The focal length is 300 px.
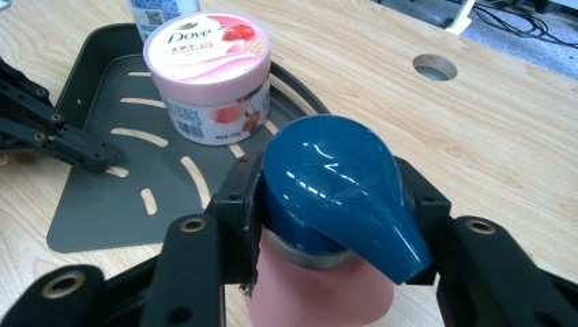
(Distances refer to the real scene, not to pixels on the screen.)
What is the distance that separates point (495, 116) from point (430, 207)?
285 millimetres

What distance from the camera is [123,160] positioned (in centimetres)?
24.8

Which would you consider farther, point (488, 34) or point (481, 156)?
point (488, 34)

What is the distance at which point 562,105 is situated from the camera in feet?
1.010

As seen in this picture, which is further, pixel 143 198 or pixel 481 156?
pixel 481 156

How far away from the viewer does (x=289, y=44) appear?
0.354 meters

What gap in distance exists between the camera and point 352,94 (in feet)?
1.002

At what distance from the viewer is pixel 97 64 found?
294mm

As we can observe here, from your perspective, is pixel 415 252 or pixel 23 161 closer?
pixel 415 252

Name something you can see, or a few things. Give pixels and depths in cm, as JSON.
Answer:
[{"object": "pink bottle", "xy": [321, 300], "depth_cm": 10.3}, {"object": "pink jar", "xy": [207, 75], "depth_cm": 20.7}]

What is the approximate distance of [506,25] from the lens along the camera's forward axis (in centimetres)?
157.0

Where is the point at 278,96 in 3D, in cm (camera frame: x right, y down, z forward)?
(-0.9, -6.6, 29.2)

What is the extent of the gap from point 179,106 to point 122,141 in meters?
0.077

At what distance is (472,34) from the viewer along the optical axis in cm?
149.7

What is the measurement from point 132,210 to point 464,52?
395 mm

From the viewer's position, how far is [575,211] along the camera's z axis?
0.235 metres

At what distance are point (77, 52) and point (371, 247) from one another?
0.395 meters

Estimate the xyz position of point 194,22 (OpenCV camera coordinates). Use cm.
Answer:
(-7.8, -11.7, 24.5)
